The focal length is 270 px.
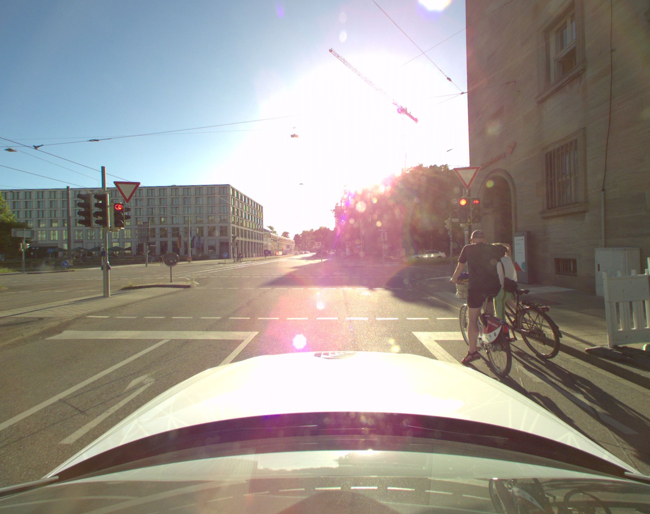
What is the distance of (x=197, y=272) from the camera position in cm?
2149

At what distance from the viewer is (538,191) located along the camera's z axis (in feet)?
30.9

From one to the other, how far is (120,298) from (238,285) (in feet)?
14.4

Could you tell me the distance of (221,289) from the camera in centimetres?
1144

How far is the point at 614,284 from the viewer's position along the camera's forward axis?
3.58 m

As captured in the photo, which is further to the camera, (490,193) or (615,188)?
(490,193)

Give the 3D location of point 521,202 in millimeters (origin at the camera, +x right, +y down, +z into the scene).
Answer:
(7785, -2131, 10297)

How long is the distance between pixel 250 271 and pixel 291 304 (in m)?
14.4

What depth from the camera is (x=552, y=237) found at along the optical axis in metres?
8.89

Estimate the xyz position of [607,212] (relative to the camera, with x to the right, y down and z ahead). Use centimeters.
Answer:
(767, -118, 699)

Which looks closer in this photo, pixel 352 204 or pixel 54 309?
pixel 54 309

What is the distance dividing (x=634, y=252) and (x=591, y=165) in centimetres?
272

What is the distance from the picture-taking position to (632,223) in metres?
6.41

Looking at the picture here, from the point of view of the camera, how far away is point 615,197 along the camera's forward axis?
679cm

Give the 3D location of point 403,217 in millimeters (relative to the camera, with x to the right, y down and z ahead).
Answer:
(12183, -5997, 40789)

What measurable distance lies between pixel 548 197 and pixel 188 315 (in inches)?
467

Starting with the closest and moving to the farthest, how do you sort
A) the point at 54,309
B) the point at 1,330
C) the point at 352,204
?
the point at 1,330 → the point at 54,309 → the point at 352,204

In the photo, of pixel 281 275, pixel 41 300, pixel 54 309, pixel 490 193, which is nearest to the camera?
pixel 54 309

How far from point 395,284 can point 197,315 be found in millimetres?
8869

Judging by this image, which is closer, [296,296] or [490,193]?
[296,296]

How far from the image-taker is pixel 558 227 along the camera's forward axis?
862cm

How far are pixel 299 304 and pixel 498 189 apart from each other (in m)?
12.1

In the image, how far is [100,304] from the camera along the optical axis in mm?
8187
